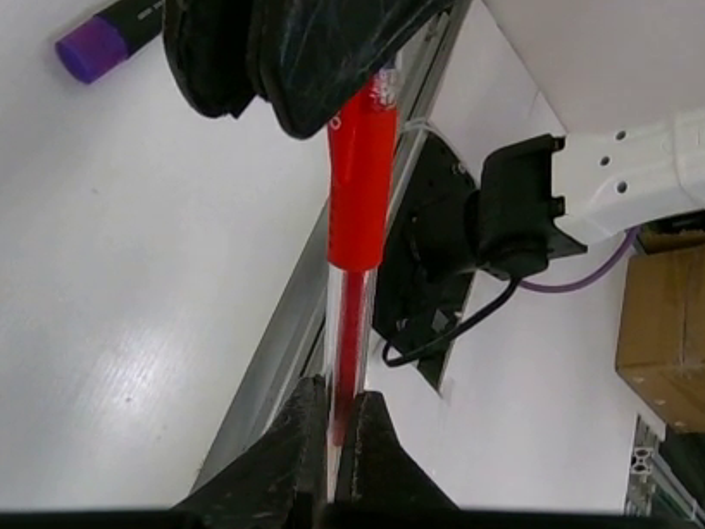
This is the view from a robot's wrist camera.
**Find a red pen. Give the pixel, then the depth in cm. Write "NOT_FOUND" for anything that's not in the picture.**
(359, 199), 12 cm

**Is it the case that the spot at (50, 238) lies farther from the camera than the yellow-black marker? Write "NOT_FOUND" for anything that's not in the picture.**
NOT_FOUND

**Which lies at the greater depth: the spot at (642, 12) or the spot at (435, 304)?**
spot at (642, 12)

